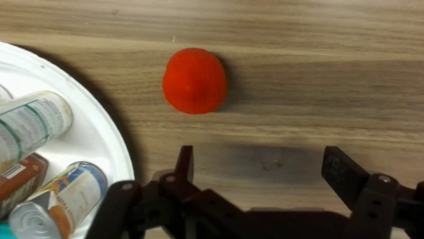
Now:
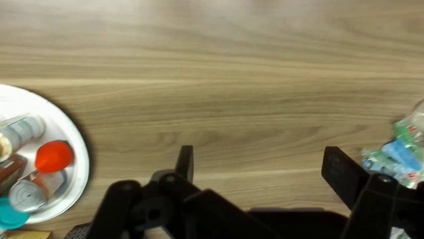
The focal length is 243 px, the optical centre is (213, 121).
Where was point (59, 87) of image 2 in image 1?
[91, 51]
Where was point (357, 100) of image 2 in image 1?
out of view
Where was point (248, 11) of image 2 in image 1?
out of view
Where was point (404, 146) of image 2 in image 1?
out of view
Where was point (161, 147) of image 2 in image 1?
[253, 169]
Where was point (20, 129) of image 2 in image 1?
[19, 124]
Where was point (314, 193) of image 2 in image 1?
out of view
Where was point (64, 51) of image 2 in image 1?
out of view
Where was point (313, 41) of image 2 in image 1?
out of view
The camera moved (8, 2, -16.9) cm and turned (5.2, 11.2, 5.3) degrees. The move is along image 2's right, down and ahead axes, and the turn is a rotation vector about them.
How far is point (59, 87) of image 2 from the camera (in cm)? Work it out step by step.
Match in image 1: (91, 51)
Lens distortion: small
Corrected for the turn = (91, 51) rotated by (-5.2, -11.2, -5.3) degrees = (22, 82)
Parallax in x = 22 - 59 = -37 px
Pixels from centre = 22 - 213 = -191 px
Depth = (focal length * move right - pixels from centre * move ahead) / parallax = (243 * 8 - (-191) * (-16.9)) / (-37) = (1944 - 3227.9) / (-37) = -1283.9 / (-37) = 34.7 cm
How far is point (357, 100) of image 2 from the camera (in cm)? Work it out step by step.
Match in image 1: out of view, so can't triangulate
Depth by eye ≈ 39.0 cm
